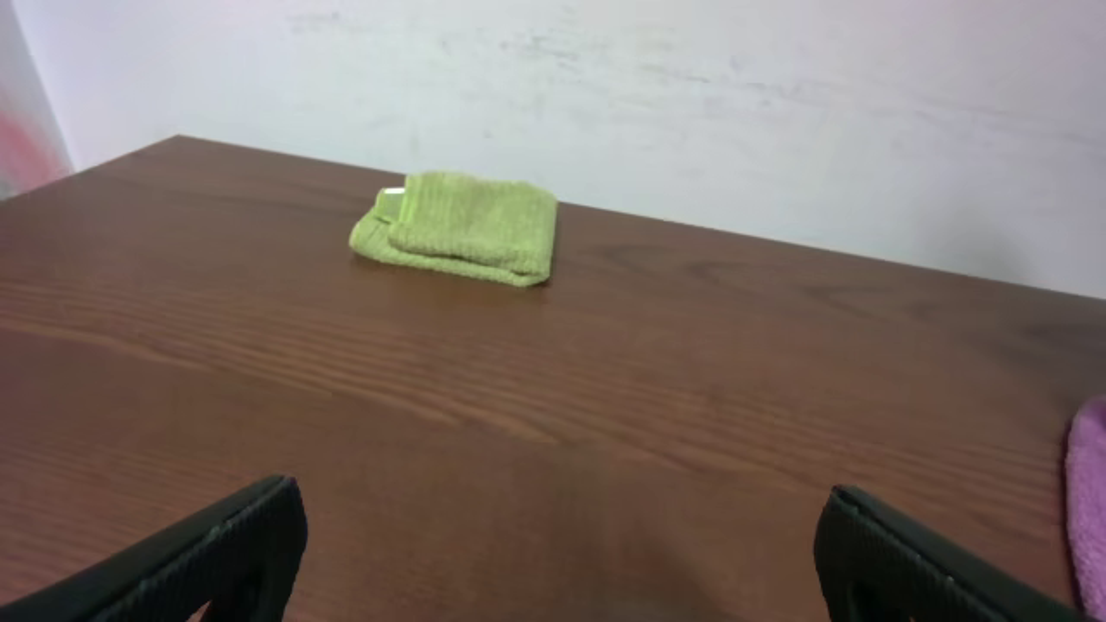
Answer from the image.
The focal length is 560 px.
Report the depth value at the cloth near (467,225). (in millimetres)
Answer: around 482 millimetres
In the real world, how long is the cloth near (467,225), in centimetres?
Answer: around 16 centimetres
